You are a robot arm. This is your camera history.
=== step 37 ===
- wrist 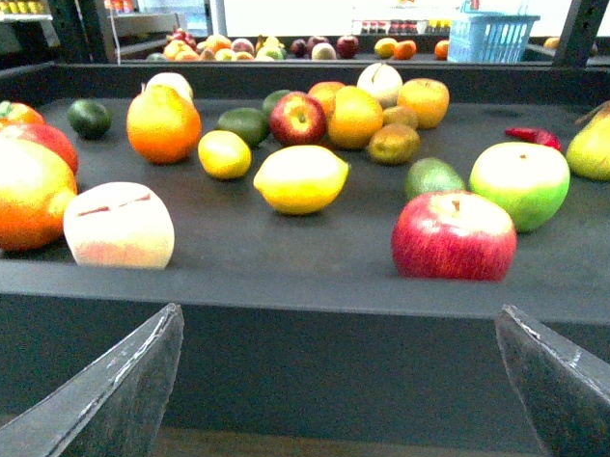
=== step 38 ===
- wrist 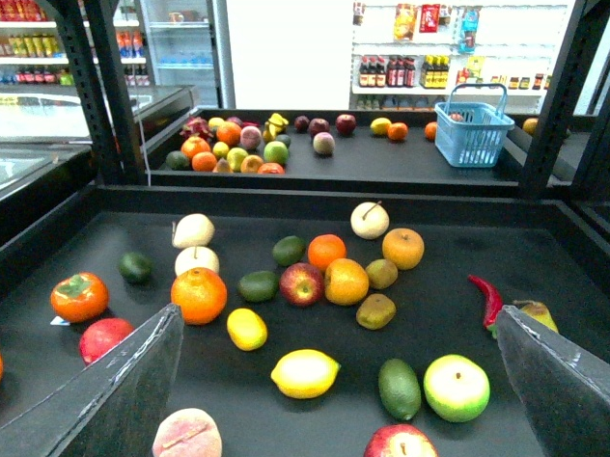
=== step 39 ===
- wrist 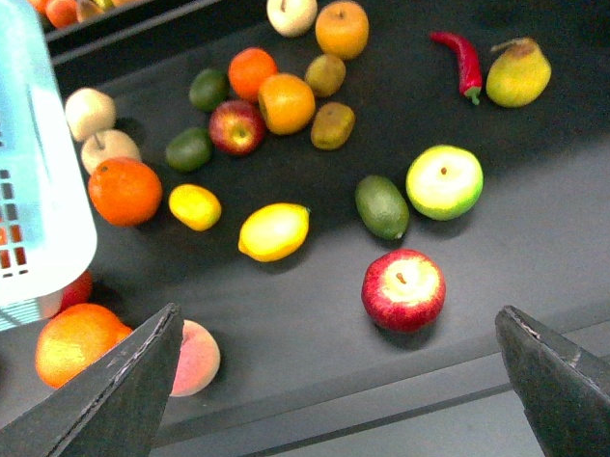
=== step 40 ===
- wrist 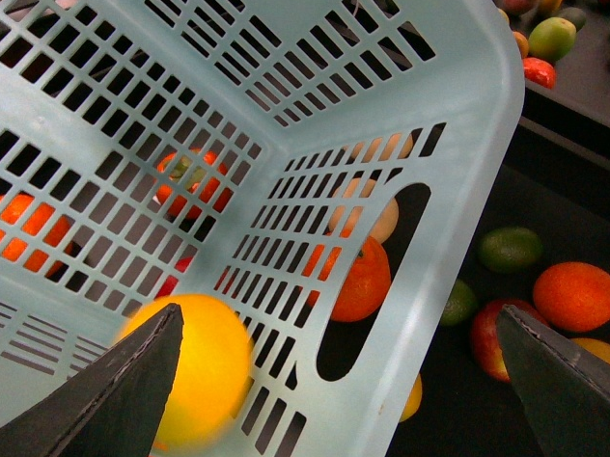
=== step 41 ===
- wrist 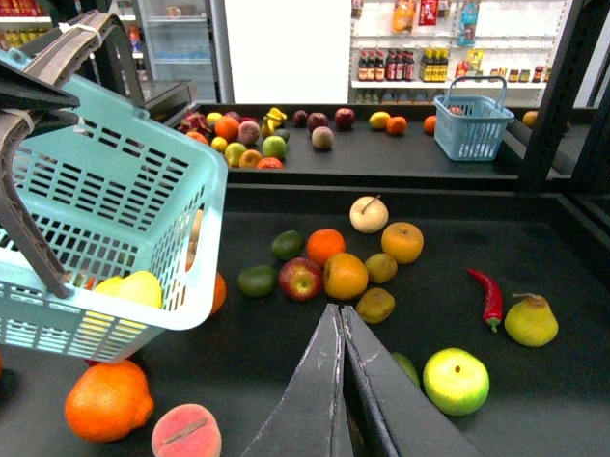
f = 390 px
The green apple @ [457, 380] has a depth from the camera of 19.9 inches.
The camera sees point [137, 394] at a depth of 19.3 inches.
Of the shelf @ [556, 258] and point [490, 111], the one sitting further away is point [490, 111].
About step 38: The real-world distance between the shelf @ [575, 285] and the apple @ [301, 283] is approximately 22.6 inches.
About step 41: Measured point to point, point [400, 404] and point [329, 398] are 0.5 inches apart.
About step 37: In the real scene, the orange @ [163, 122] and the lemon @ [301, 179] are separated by 8.9 inches, point to point.
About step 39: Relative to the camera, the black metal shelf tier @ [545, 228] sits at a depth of 17.0 inches.
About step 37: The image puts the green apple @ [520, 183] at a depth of 12.8 inches.
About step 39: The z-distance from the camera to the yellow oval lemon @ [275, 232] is 17.7 inches.
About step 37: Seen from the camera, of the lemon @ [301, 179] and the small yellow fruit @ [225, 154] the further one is the small yellow fruit.
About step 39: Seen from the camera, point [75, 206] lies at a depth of 10.7 inches.
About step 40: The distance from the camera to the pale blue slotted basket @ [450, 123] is 8.4 inches.
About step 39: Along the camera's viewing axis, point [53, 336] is 16.5 inches out.
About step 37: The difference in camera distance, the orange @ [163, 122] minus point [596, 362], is 15.9 inches.
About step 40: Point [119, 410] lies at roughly 2.9 inches from the camera.
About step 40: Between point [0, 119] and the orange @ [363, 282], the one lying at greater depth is the orange @ [363, 282].
